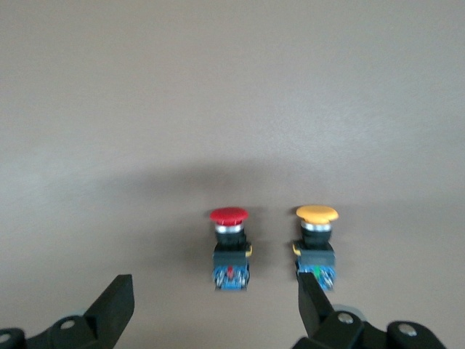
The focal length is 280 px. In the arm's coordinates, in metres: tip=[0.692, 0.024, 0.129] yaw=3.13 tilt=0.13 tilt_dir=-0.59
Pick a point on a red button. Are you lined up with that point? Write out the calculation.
Red button: pixel (230, 246)
Going straight down, the gripper lands at: (234, 233)
Error right in the image: about -0.004 m
Error up in the image: about -0.015 m
Image right, in the arm's axes = (cos(yaw), sin(yaw)) = (cos(3.13), sin(3.13)) = (-1.000, 0.012)
Image up, in the arm's axes = (-sin(yaw), cos(yaw)) = (-0.012, -1.000)
Move = error right * image right + error up * image up = -0.004 * (-1.000, 0.012) + (-0.015) * (-0.012, -1.000) = (0.004, 0.015) m
New position = tip + move = (0.692, 0.024) + (0.004, 0.015) = (0.696, 0.039) m
Length of the move = sqrt(0.004^2 + 0.015^2) = 0.016 m
Lined up (within 0.02 m)? 0.016 < 0.02, so yes
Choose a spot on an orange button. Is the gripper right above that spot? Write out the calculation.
Orange button: pixel (317, 243)
Going straight down, the gripper lands at: (234, 233)
Error right in the image: about 0.078 m
Error up in the image: about -0.009 m
Image right, in the arm's axes = (cos(yaw), sin(yaw)) = (cos(3.13), sin(3.13)) = (-1.000, 0.012)
Image up, in the arm's axes = (-sin(yaw), cos(yaw)) = (-0.012, -1.000)
Move = error right * image right + error up * image up = 0.078 * (-1.000, 0.012) + (-0.009) * (-0.012, -1.000) = (-0.078, 0.010) m
New position = tip + move = (0.692, 0.024) + (-0.078, 0.010) = (0.614, 0.034) m
Length of the move = sqrt((-0.078)^2 + 0.010^2) = 0.079 m
Lined up (within 0.02 m)? 0.079 >= 0.02, so no
